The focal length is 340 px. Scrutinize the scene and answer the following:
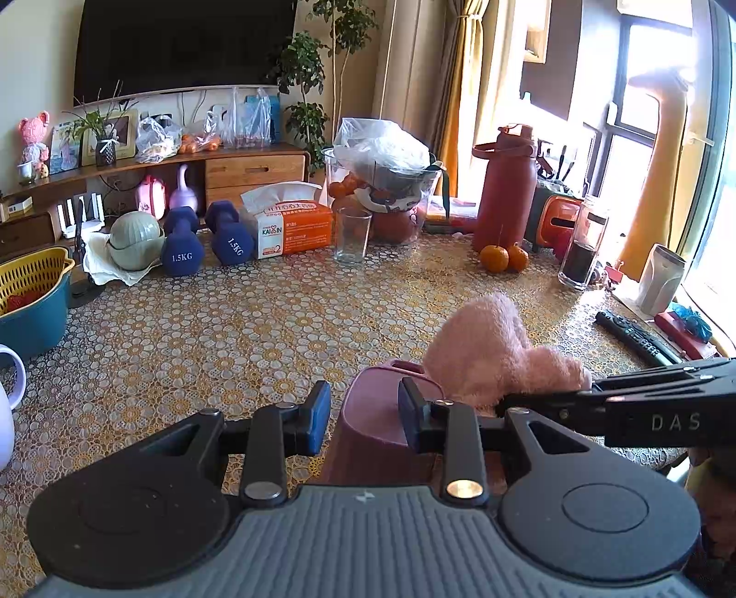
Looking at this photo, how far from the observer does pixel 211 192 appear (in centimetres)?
147.2

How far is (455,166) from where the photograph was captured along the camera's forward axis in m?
1.598

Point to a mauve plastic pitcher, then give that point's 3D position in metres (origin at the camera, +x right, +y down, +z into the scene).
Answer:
(381, 428), at (0.008, 0.054, 0.148)

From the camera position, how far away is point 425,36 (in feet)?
4.496

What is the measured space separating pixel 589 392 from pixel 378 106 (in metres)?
1.888

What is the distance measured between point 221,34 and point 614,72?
2.959m

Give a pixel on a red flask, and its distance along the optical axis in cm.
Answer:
(506, 183), 56.3 cm

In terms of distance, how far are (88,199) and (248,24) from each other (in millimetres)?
1243

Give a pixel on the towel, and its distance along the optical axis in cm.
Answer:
(492,354), 17.3 cm

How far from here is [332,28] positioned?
1381 millimetres

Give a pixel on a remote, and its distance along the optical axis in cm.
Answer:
[639,335], 42.3 cm

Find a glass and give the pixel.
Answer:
(351, 234)

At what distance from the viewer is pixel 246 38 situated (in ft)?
4.322

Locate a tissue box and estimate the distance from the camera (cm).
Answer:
[289, 226], 50.7 cm

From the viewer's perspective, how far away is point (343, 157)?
532 millimetres

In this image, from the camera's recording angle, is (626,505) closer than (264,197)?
Yes

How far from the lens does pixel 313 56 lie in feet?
4.588

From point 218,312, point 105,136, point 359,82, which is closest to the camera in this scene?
point 218,312

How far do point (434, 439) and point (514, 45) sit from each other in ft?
6.788

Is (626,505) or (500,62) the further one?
(500,62)

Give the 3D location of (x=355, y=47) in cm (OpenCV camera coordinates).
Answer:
(-4.5, -140.4, 147.9)

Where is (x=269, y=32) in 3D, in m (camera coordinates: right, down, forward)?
(-0.498, -1.446, 1.343)

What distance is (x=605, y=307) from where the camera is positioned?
531mm
